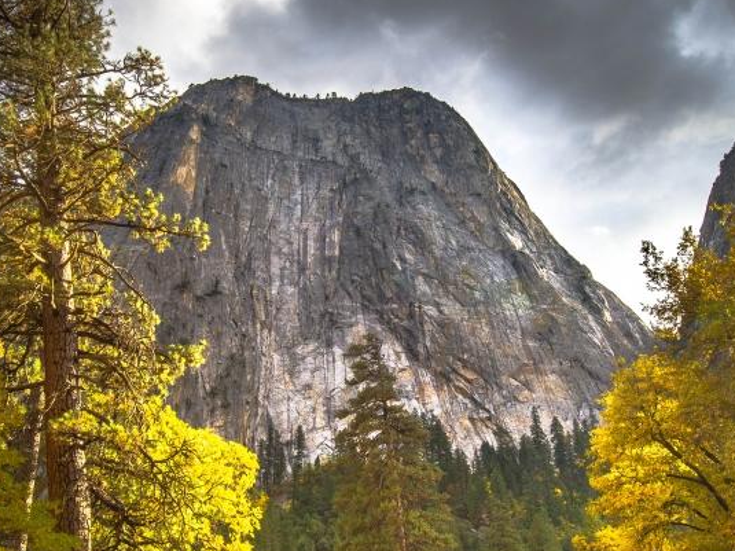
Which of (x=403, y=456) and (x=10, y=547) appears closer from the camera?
(x=10, y=547)

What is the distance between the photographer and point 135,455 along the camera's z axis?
1166cm

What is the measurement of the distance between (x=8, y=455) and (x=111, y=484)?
7.84 feet

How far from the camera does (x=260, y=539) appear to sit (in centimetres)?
6414

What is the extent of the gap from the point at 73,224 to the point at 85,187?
0.83m

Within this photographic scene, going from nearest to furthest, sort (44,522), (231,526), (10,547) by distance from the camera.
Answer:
(44,522)
(231,526)
(10,547)

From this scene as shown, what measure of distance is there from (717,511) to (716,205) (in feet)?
25.6

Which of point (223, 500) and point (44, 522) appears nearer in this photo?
point (44, 522)

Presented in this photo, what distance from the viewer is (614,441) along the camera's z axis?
18074mm

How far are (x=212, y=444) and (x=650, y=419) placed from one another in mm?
11566

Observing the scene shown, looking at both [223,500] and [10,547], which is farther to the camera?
[10,547]

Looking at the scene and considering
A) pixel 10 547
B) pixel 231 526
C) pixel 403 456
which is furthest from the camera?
pixel 403 456

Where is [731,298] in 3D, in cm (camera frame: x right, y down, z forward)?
(857, 70, 1635)

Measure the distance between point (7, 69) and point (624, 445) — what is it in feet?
57.3

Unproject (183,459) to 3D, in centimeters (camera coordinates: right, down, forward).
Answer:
(-363, 361, 1178)

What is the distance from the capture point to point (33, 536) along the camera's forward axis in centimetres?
992

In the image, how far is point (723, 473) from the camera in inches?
652

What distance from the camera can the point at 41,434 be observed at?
1177 centimetres

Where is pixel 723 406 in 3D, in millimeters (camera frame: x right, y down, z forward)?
(8094, 3137, 15468)

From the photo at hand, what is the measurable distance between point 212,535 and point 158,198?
22.0 feet

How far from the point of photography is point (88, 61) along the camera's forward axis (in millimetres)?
12389

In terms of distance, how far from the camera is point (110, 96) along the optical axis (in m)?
12.4

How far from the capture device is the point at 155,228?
12.0 metres
